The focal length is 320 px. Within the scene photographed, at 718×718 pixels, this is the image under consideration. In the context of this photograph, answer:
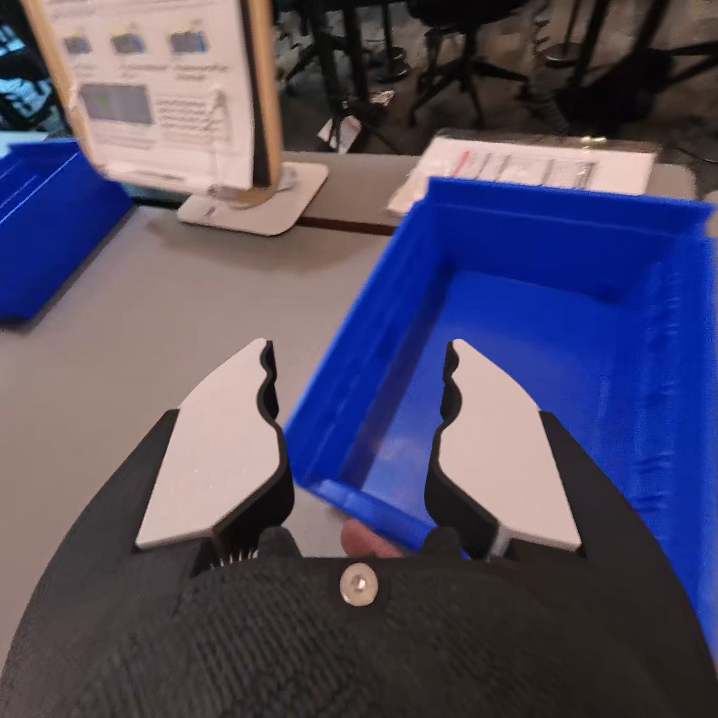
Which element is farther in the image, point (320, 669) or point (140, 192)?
point (140, 192)

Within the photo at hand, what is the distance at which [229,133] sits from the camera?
1.084 ft

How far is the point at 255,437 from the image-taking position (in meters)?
0.080

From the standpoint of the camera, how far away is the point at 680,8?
1.930 metres

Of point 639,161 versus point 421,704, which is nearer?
point 421,704

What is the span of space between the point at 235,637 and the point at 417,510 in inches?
9.43

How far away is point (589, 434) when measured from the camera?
0.864 ft

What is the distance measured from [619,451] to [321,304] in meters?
0.307

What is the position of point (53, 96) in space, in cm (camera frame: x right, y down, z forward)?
(-262.4, -225.9, 278.2)

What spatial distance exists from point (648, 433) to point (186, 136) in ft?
1.624

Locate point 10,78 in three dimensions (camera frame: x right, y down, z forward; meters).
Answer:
(-2.812, -2.271, 2.614)

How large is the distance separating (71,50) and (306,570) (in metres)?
0.596

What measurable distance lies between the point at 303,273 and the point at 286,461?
37.2 centimetres

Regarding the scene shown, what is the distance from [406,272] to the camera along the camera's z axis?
1.003 feet

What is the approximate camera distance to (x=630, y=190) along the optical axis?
0.381 metres

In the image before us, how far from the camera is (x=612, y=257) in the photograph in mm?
284

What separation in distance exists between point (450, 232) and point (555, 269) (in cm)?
10.8

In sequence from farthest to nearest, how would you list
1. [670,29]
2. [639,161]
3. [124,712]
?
[670,29], [639,161], [124,712]

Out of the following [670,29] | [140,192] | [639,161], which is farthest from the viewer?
[670,29]

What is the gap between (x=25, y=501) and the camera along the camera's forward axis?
0.329 m

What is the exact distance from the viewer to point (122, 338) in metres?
0.421

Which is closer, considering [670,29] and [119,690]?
[119,690]

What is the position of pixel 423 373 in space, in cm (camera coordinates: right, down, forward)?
(6.3, 1.3, 31.5)
